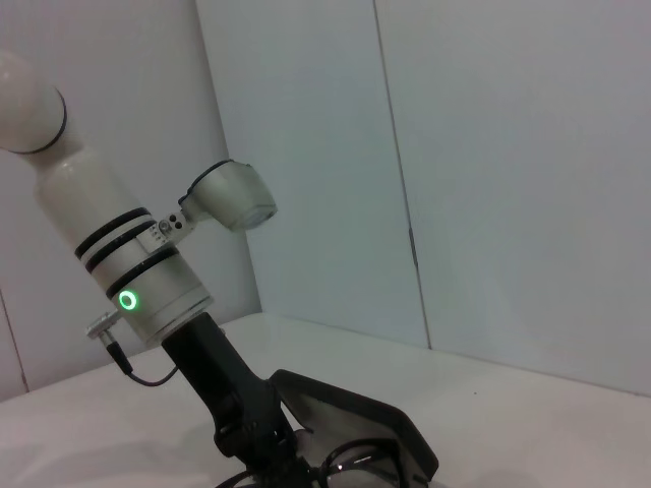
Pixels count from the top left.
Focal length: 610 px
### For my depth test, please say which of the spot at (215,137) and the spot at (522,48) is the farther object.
The spot at (215,137).

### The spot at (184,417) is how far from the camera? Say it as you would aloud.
Twenty-seven inches.

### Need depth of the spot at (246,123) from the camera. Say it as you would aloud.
Thirty-nine inches.

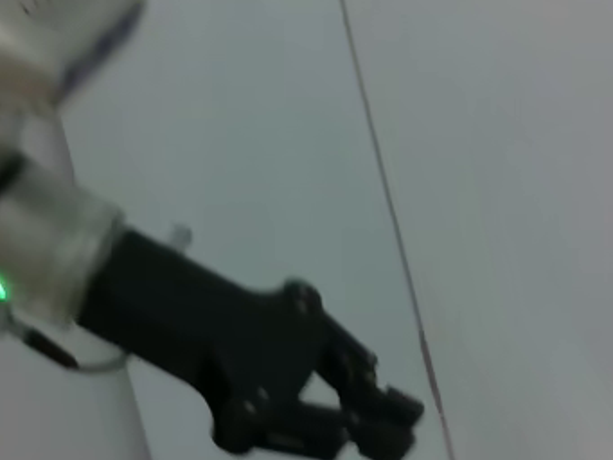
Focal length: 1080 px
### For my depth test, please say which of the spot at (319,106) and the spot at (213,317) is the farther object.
The spot at (319,106).

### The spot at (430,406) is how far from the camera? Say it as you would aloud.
Twenty-nine inches.

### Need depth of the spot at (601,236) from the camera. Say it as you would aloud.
Twenty-four inches.

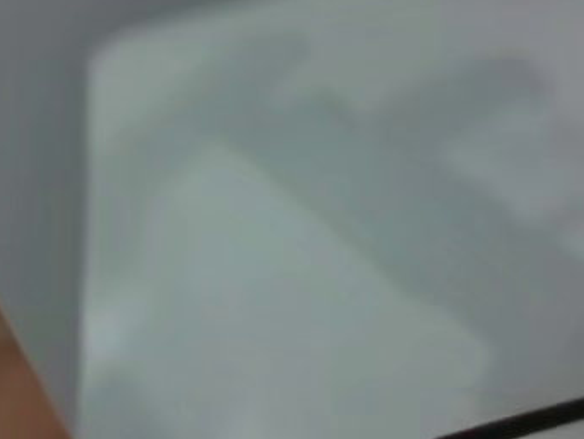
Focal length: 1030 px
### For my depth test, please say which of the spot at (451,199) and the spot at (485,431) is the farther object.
The spot at (451,199).

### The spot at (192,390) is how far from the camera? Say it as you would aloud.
Seventeen inches.

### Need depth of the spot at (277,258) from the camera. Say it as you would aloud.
Nineteen inches.

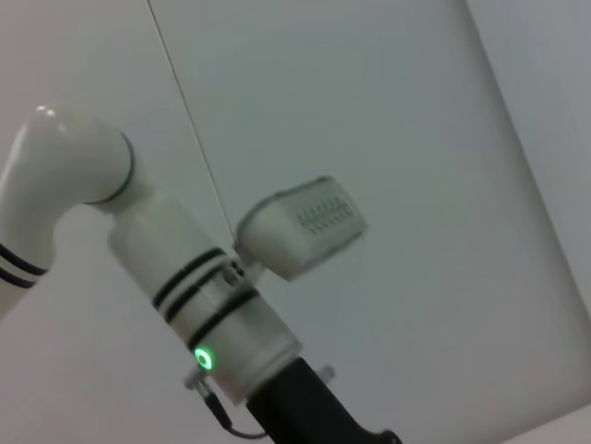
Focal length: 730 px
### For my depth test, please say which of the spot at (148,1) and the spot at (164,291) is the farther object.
The spot at (148,1).

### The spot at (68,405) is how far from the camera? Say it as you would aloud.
Thirty-three inches.

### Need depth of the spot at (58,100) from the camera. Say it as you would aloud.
Thirty-four inches.

